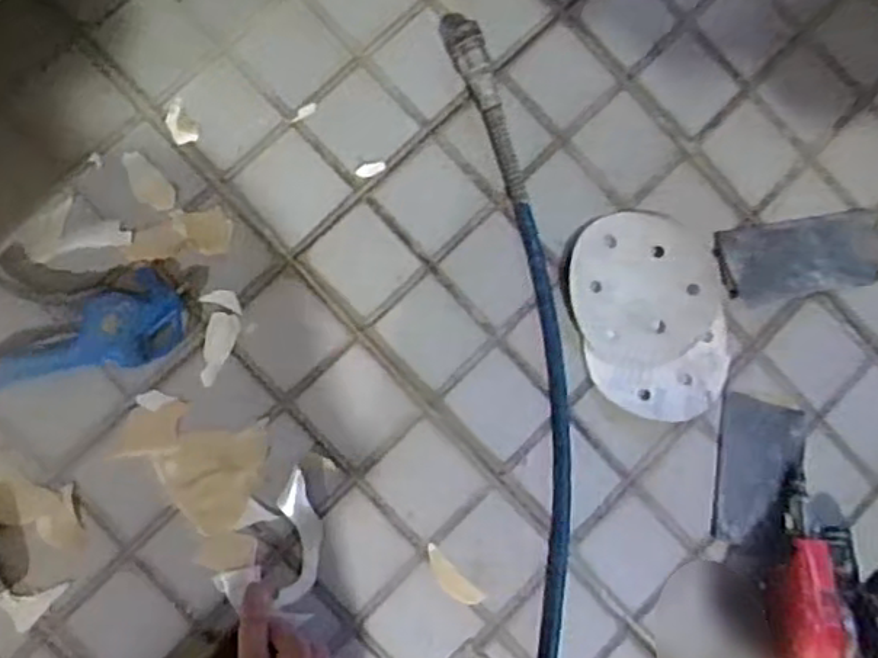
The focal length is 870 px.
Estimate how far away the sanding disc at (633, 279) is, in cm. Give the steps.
Opposite edges: (565, 289), (724, 289)
Actual span ≈ 12.3 cm
Apparent span = 724 − 565 = 159 px
Depth = focal length × actual span / apparent span = 870 × 12.3 / 159 = 67.3 cm
